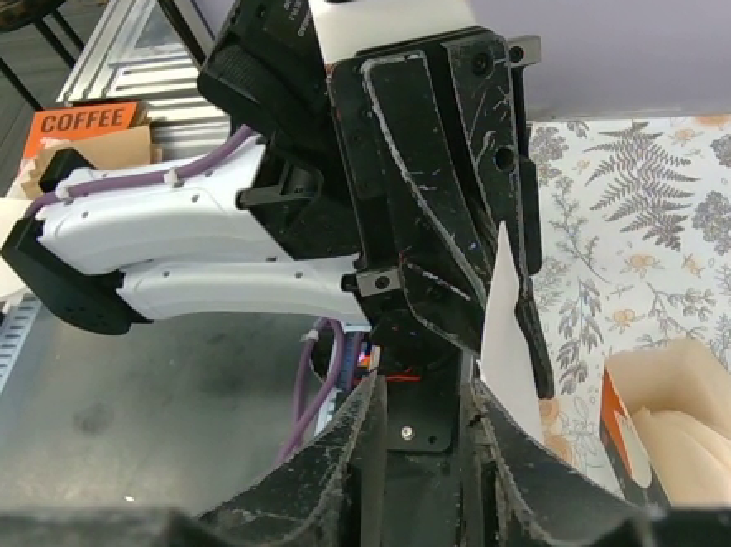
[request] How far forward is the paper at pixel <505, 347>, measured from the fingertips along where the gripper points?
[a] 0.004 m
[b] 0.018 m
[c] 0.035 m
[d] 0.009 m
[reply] [c] 0.035 m
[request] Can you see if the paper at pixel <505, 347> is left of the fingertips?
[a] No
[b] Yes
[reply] [a] No
